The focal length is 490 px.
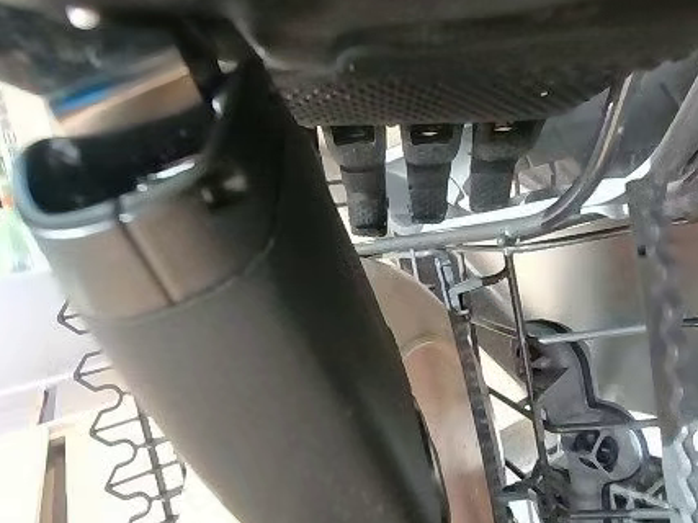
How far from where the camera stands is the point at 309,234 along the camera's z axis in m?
0.065

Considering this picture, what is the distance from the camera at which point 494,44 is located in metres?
0.064

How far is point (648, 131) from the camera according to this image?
0.492 ft

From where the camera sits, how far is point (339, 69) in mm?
68

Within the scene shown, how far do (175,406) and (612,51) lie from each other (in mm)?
73

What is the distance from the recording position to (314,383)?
0.068 metres

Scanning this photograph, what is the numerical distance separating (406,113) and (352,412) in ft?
0.163

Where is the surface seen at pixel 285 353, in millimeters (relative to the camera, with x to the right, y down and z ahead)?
(-8, 12, 65)

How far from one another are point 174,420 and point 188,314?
0.020m

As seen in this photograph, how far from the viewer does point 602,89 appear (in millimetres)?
74

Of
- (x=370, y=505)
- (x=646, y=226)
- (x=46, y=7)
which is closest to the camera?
(x=46, y=7)

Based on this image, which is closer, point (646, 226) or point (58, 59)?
point (58, 59)

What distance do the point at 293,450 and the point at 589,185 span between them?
0.114m

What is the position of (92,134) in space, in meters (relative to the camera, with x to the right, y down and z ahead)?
(-0.028, -0.014, 0.059)

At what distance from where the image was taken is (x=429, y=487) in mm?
86

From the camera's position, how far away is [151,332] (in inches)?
2.45

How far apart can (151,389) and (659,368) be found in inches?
5.10

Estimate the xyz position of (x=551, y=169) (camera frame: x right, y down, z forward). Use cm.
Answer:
(7.8, -3.6, 18.9)

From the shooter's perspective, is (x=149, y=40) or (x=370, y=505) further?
(x=370, y=505)

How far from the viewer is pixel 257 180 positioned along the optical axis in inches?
2.34

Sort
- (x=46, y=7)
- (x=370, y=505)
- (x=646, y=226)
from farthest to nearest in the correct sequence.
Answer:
(x=646, y=226) → (x=370, y=505) → (x=46, y=7)

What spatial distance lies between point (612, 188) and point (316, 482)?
0.424 feet
